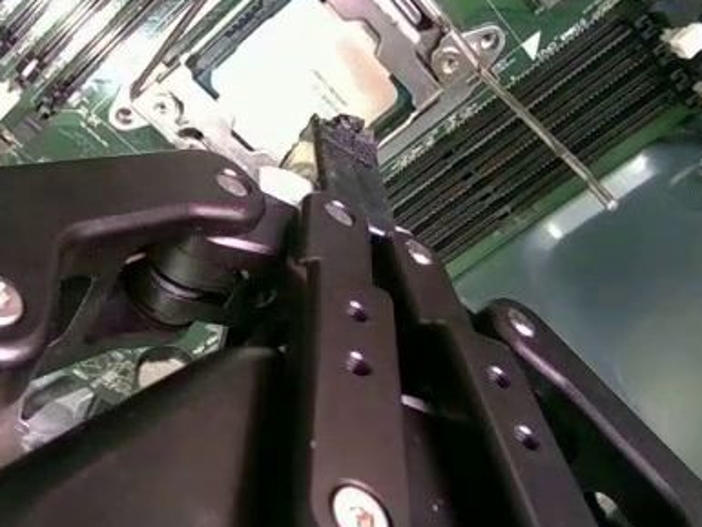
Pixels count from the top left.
Does this frame include the locking lever? True or false? -> true
